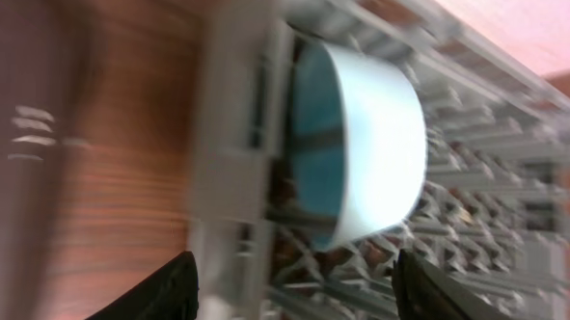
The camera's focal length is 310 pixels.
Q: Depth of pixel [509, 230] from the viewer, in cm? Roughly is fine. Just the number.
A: 42
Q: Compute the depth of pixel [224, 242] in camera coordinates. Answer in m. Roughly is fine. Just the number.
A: 0.17
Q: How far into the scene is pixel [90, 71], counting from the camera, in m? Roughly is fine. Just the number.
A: 0.19
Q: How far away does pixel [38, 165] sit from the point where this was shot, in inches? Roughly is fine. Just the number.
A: 7
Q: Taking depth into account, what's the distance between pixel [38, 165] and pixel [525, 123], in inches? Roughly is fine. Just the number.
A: 21
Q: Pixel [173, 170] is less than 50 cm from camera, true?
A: yes
